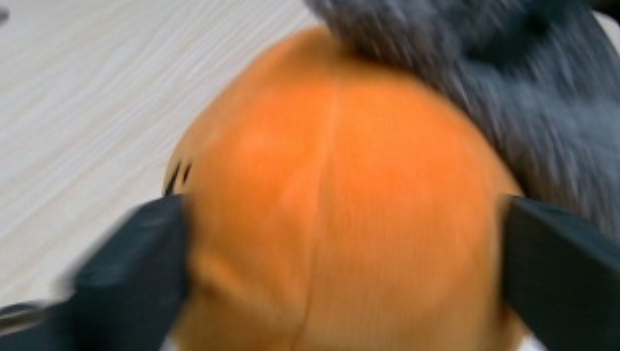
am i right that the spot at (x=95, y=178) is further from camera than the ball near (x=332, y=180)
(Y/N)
Y.
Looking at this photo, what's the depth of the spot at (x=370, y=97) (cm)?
Approx. 10.0 centimeters.
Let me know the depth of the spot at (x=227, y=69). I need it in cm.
Approx. 33.2 centimeters.
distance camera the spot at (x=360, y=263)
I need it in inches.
Approx. 3.0 inches.
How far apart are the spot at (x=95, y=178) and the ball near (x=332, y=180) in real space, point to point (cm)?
Approx. 21.2 centimeters.
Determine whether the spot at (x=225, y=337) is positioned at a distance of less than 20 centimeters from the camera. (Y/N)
Y.
